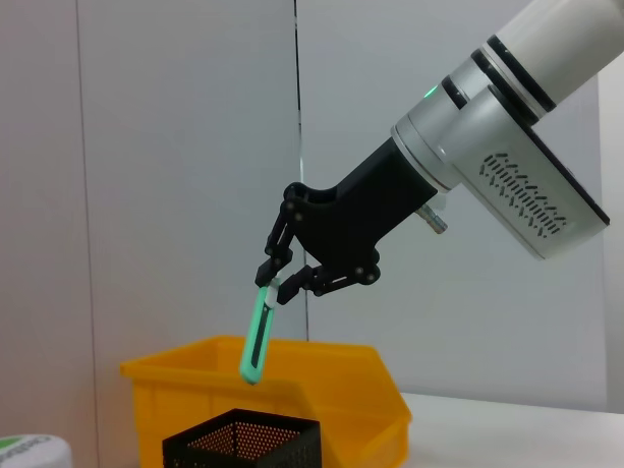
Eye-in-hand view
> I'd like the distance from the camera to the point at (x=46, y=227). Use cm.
~52.6 cm
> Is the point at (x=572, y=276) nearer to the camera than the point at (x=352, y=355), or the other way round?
the point at (x=352, y=355)
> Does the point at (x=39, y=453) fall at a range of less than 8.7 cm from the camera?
no
